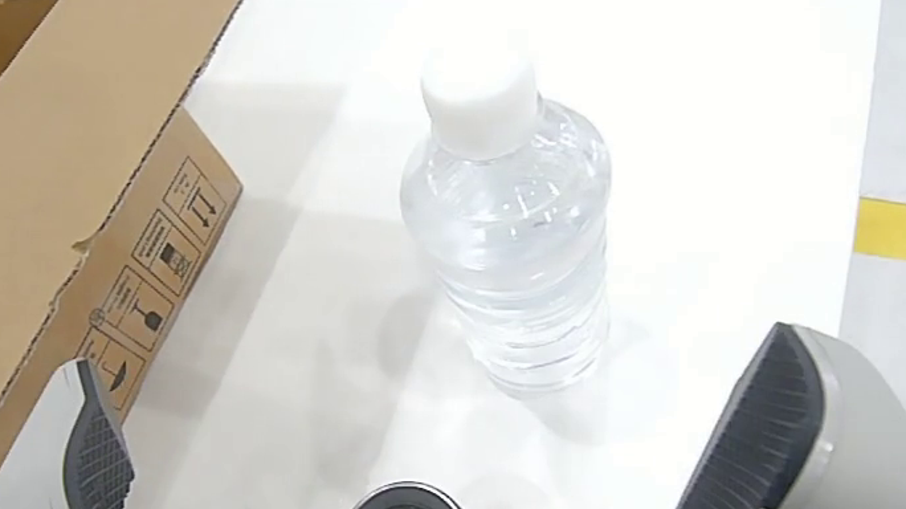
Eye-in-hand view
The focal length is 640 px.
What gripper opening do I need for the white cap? about 1.1 in
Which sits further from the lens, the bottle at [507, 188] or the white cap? the bottle
